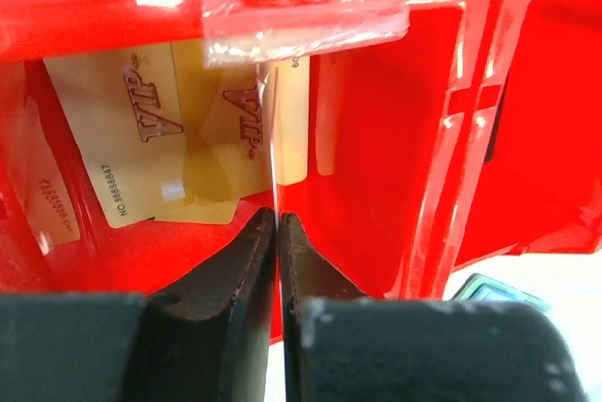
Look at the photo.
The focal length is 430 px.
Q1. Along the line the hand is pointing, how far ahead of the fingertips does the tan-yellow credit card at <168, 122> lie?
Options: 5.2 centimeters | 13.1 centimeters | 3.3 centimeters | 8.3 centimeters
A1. 3.3 centimeters

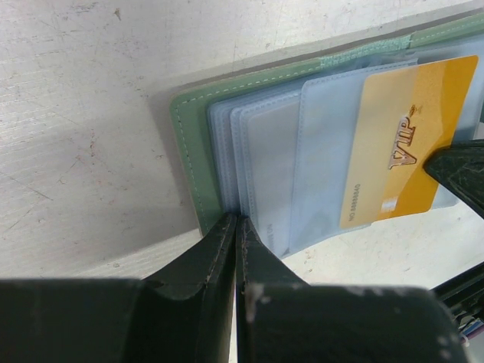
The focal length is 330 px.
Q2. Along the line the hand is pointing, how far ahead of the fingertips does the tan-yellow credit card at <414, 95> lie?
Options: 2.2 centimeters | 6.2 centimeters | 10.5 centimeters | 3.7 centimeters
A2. 3.7 centimeters

